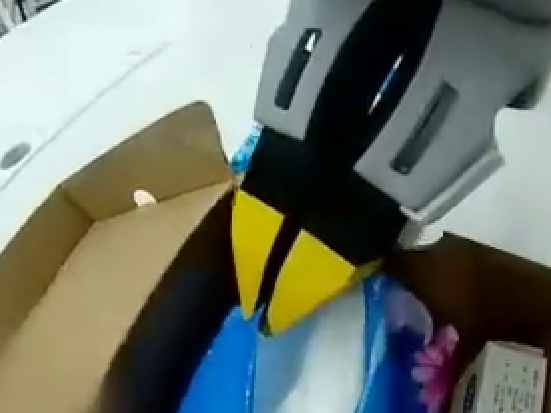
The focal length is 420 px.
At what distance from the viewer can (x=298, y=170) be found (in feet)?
0.406

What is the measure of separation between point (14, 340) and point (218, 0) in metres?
0.595

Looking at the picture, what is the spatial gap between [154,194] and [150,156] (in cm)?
2.2

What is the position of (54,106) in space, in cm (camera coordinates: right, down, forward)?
(-26.7, -12.9, 45.1)

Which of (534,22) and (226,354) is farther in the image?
(226,354)

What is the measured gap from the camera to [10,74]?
0.577 metres

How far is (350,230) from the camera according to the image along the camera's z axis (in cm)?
11.6

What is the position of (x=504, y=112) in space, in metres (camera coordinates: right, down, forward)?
(0.216, -0.100, 0.361)

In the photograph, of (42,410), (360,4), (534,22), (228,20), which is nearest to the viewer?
(534,22)

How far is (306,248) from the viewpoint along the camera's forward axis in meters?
0.123

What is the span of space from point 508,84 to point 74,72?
0.559 m

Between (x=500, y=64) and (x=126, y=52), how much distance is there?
0.538 m

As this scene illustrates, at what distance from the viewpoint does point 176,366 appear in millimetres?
158

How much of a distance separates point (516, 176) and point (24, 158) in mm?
460

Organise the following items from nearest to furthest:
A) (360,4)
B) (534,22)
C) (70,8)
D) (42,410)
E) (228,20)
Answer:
(534,22) → (360,4) → (42,410) → (228,20) → (70,8)

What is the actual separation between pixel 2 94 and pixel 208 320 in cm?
56.6

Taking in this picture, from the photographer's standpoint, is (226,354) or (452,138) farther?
(226,354)

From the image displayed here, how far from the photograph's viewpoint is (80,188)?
260mm

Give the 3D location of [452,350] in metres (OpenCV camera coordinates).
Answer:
(0.072, 0.058, 0.154)

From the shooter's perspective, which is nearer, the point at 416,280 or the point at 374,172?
the point at 374,172

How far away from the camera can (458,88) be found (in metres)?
0.097

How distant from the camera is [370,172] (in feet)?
0.365

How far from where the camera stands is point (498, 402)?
125mm
